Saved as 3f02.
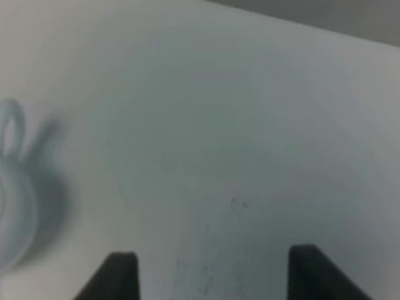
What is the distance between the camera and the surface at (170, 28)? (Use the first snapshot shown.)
40.4 cm
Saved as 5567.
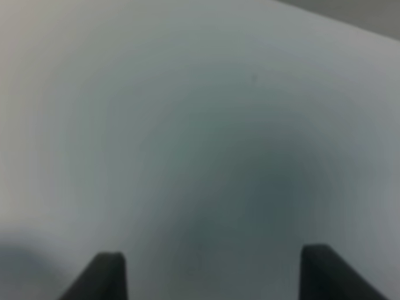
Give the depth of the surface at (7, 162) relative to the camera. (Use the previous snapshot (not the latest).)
28.6 cm
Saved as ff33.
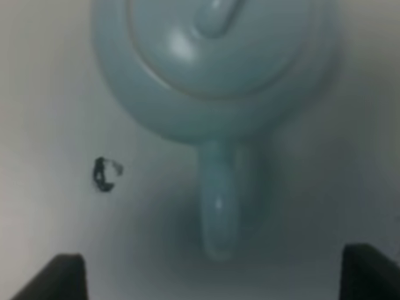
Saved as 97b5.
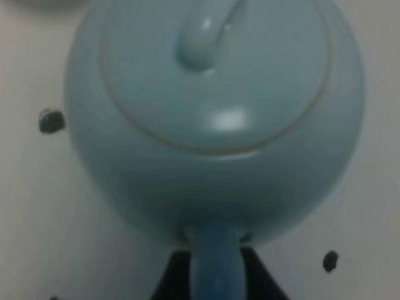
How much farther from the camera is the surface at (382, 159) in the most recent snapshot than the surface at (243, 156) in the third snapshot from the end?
5.0 cm
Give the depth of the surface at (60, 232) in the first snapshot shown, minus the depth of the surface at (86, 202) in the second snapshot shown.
11.2 cm
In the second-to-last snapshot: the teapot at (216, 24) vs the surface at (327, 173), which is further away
the surface at (327, 173)
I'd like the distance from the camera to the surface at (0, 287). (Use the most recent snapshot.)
10.2 cm
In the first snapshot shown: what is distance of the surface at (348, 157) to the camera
38.7 cm
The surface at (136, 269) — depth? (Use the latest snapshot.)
24.9 cm
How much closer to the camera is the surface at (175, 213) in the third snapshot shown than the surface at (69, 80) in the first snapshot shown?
17.3 cm
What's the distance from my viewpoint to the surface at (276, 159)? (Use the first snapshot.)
38.0 cm
